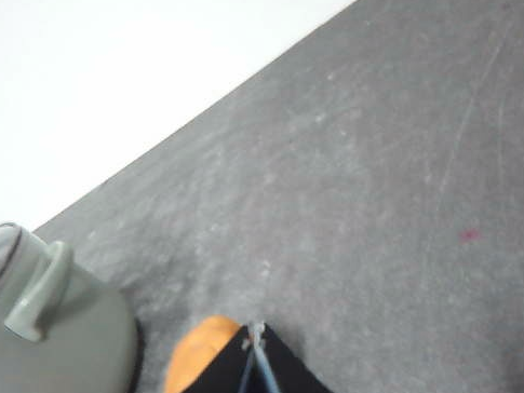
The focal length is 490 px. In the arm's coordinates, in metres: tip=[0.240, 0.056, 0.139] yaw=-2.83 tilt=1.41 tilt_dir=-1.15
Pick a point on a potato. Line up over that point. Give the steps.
Potato: pixel (198, 358)
Spot straight below the gripper: below the picture
Gap right in the picture: about -0.074 m
Gap up in the picture: about 0.080 m
Picture right, in the arm's axes = (cos(yaw), sin(yaw)) = (cos(-2.83), sin(-2.83)) = (-0.952, -0.307)
Picture up, in the arm's axes = (-sin(yaw), cos(yaw)) = (0.307, -0.952)
Move = gap right * picture right + gap up * picture up = -0.074 * (-0.952, -0.307) + 0.080 * (0.307, -0.952) = (0.095, -0.053) m
New position = tip + move = (0.240, 0.056) + (0.095, -0.053) = (0.335, 0.003) m
Distance to move = sqrt(0.095^2 + (-0.053)^2) = 0.109 m
Lined up before moving (within 0.02 m)? 0.109 >= 0.02, so no
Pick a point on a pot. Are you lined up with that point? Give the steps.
Pot: pixel (9, 353)
Spot straight below the gripper: below the picture
Gap right in the picture: about -0.198 m
Gap up in the picture: about 0.122 m
Picture right, in the arm's axes = (cos(yaw), sin(yaw)) = (cos(-2.83), sin(-2.83)) = (-0.952, -0.307)
Picture up, in the arm's axes = (-sin(yaw), cos(yaw)) = (0.307, -0.952)
Move = gap right * picture right + gap up * picture up = -0.198 * (-0.952, -0.307) + 0.122 * (0.307, -0.952) = (0.226, -0.055) m
New position = tip + move = (0.240, 0.056) + (0.226, -0.055) = (0.466, 0.001) m
Distance to move = sqrt(0.226^2 + (-0.055)^2) = 0.233 m
Lined up (within 0.02 m)? 0.233 >= 0.02, so no
